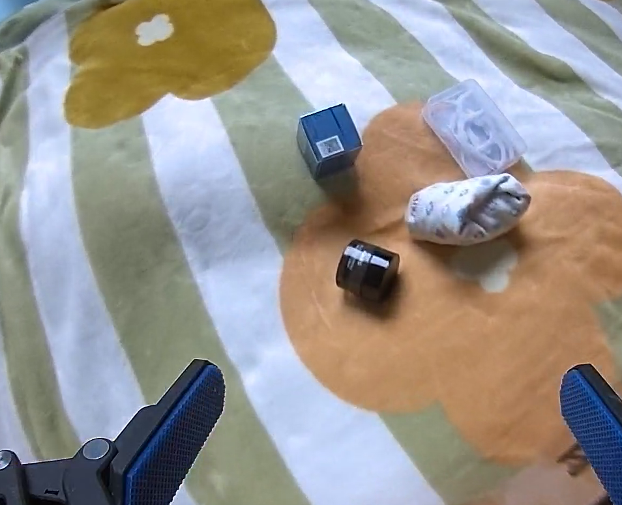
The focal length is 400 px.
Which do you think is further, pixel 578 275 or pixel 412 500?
pixel 578 275

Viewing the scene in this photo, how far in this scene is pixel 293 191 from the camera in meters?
0.299

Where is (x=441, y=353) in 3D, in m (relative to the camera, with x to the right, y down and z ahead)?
(0.081, 0.065, 0.240)

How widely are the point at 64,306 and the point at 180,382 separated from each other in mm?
224

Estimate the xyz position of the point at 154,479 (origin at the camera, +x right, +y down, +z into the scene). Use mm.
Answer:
(-38, 50, 76)

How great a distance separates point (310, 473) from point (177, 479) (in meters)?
0.161

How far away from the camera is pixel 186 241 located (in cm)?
29.3

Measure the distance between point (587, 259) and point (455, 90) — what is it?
0.174 meters

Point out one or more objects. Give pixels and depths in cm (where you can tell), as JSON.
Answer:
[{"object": "flowered blanket", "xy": [34, 217]}, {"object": "black jar", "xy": [366, 270], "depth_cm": 25.2}, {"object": "rolled white patterned cloth", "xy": [469, 212], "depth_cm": 23.6}, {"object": "blue cube box", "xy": [327, 146], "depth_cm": 27.0}]

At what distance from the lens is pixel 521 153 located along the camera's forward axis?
29.3cm

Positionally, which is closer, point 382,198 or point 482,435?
point 482,435

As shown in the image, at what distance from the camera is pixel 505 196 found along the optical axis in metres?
0.239

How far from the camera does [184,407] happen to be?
0.095m

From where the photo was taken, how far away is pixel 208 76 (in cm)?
35.6

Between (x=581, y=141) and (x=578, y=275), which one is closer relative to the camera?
(x=578, y=275)

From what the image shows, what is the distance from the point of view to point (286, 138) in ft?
1.012

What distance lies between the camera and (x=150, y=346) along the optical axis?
0.869ft

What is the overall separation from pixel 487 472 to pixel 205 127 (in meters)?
0.332
